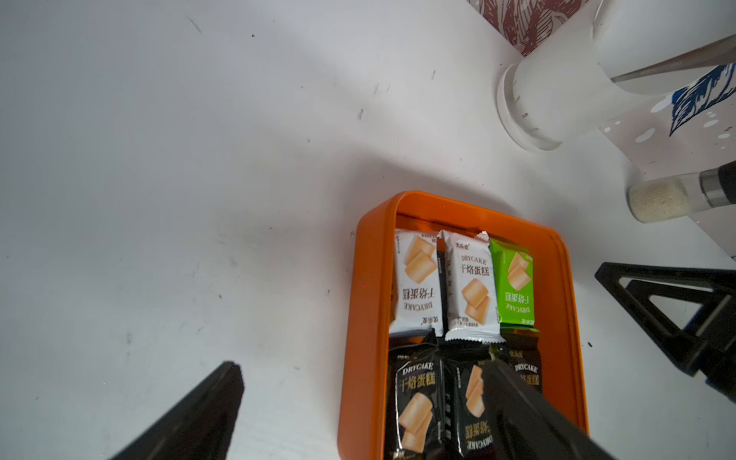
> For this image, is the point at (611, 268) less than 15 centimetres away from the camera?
No
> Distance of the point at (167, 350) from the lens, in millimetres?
~155 millimetres
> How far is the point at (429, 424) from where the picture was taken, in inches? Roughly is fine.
~7 inches
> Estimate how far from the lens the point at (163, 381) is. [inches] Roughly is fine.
~6 inches
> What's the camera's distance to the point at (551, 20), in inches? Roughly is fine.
~15 inches
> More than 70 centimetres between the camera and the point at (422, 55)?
No
